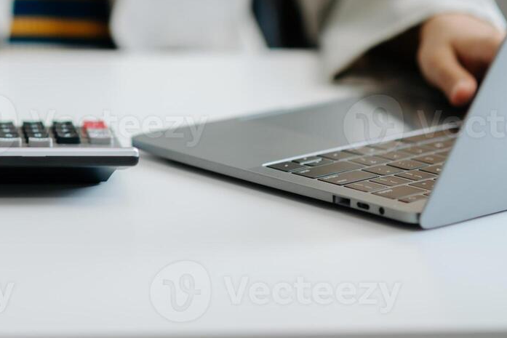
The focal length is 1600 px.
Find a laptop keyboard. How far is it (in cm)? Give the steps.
Pixel: (380, 165)
Opposite edges: (267, 167), (445, 161)
Size in the image = √((445 − 267)² + (167 − 161)²) = 178 px
Real size ≈ 8.5 cm
Distance = focal length × real size ÷ size in the image = 1600 × 8.5 ÷ 178 = 76.4 cm
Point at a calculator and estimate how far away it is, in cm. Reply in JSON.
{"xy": [25, 151], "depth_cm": 73.7}
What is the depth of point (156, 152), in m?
0.799
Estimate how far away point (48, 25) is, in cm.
125.9
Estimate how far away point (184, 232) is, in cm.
70.1
